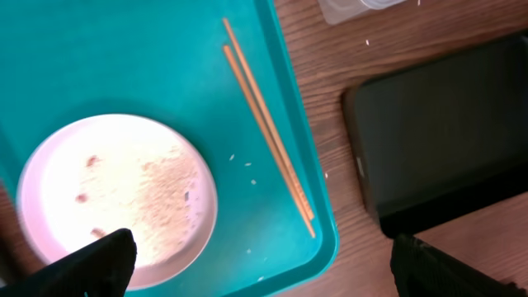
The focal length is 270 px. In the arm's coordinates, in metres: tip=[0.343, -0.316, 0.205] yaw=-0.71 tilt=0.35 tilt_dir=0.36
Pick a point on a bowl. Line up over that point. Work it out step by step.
Bowl: at (58, 235)
Where the gripper would land: (232, 151)
Gap right in the image ~ -0.180 m
Gap up in the image ~ -0.082 m
Image right, in the arm's axes = (cos(yaw), sin(yaw)) = (cos(-0.71), sin(-0.71)) = (0.758, -0.652)
Image up, in the arm's axes = (-sin(yaw), cos(yaw)) = (0.652, 0.758)
Move = gap right * image right + gap up * image up = -0.180 * (0.758, -0.652) + (-0.082) * (0.652, 0.758) = (-0.190, 0.055) m
New position = tip + move = (0.343, -0.316) + (-0.190, 0.055) = (0.153, -0.261) m
Length of the move = sqrt((-0.190)**2 + 0.055**2) = 0.198 m
Already lined up (within 0.02 m)? 0.198 >= 0.02, so no
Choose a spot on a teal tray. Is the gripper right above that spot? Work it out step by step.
Teal tray: at (101, 56)
Where the gripper would land: (232, 151)
Gap right in the image ~ -0.127 m
Gap up in the image ~ 0.098 m
Image right, in the arm's axes = (cos(yaw), sin(yaw)) = (cos(-0.71), sin(-0.71)) = (0.758, -0.652)
Image up, in the arm's axes = (-sin(yaw), cos(yaw)) = (0.652, 0.758)
Move = gap right * image right + gap up * image up = -0.127 * (0.758, -0.652) + 0.098 * (0.652, 0.758) = (-0.032, 0.157) m
New position = tip + move = (0.343, -0.316) + (-0.032, 0.157) = (0.311, -0.159) m
Length of the move = sqrt((-0.032)**2 + 0.157**2) = 0.160 m
Lined up (within 0.02 m)? 0.160 >= 0.02, so no
